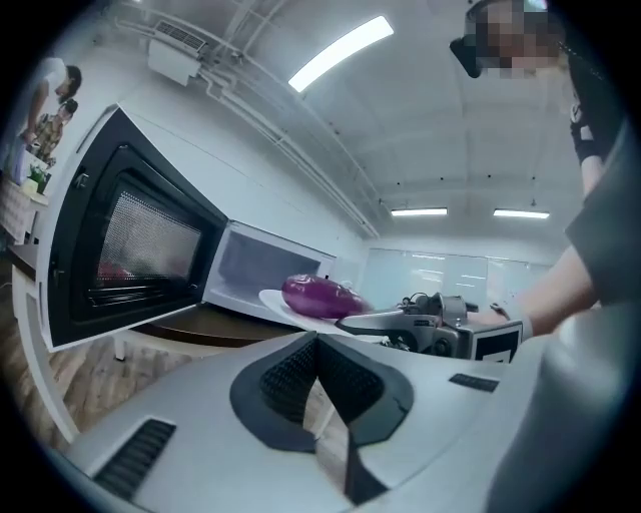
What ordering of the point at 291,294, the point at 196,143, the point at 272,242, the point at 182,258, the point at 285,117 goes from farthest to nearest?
1. the point at 285,117
2. the point at 196,143
3. the point at 272,242
4. the point at 182,258
5. the point at 291,294

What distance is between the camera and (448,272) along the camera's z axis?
3067 millimetres

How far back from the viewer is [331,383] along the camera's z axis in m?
0.08

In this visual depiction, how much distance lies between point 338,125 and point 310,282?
3.38 meters

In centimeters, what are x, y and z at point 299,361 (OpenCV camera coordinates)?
(-1.3, 6.4, 8.0)

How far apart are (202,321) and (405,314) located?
1.245ft

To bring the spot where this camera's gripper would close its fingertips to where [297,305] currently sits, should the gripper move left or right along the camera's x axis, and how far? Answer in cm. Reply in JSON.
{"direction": "left", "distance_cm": 3.3}

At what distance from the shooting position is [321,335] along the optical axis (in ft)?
0.32

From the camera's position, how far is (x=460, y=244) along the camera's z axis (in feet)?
9.86

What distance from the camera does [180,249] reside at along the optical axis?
23.2cm

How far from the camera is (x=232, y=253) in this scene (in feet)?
1.83

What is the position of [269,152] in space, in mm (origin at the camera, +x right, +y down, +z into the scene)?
(-913, -1842, 2342)

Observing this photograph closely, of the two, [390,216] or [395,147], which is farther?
[390,216]

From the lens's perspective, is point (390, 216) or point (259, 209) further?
point (390, 216)

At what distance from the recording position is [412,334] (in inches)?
5.57

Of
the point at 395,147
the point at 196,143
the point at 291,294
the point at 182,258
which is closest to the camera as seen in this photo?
the point at 291,294

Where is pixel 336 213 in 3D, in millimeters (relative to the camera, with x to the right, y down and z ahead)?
(385, -1029, 3695)

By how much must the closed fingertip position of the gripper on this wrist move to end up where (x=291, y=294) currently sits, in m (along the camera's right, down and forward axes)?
(-0.039, -0.011, 0.049)

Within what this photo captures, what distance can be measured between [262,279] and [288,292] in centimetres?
53.2

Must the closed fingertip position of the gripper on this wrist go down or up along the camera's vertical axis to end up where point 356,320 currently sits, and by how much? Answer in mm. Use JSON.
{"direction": "down", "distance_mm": 22}

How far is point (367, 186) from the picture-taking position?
3.46 metres

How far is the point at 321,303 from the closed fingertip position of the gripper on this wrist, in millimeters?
52

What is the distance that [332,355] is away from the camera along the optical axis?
0.08 m

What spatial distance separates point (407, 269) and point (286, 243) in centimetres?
416.7

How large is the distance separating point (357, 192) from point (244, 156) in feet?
8.73

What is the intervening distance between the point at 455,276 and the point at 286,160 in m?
4.55

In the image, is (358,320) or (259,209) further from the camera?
(259,209)
